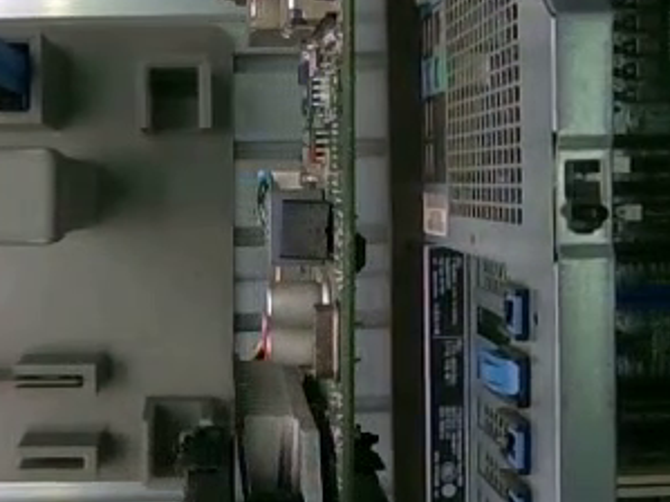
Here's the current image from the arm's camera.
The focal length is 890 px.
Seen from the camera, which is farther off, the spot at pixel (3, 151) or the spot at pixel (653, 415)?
The spot at pixel (653, 415).
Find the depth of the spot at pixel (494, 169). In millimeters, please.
301mm.
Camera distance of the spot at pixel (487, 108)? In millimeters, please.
304mm.
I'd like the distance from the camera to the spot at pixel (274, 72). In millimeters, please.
401mm.
